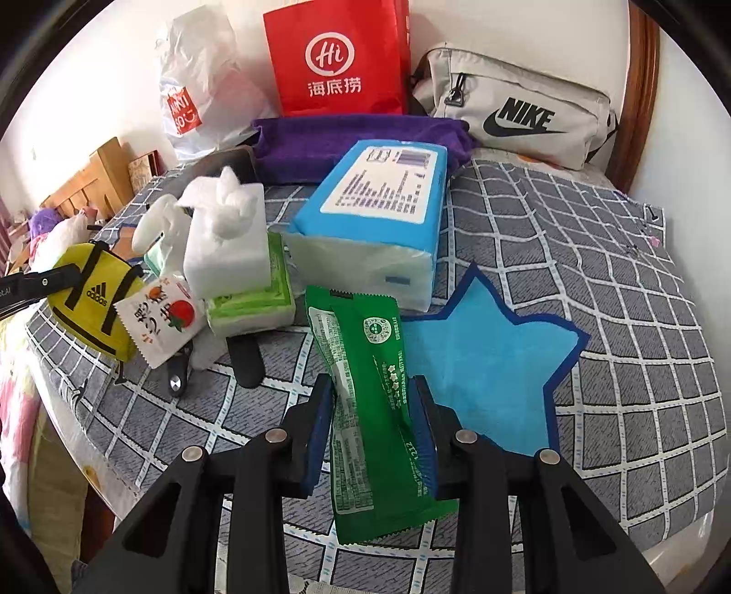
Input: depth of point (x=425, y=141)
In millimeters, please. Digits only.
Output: 320
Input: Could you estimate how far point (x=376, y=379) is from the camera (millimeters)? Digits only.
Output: 110
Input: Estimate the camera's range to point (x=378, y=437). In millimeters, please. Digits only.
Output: 99
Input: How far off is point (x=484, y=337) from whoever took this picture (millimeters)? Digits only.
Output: 165
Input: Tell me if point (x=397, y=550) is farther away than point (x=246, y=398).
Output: no
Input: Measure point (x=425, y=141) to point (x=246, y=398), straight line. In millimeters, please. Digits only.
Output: 356
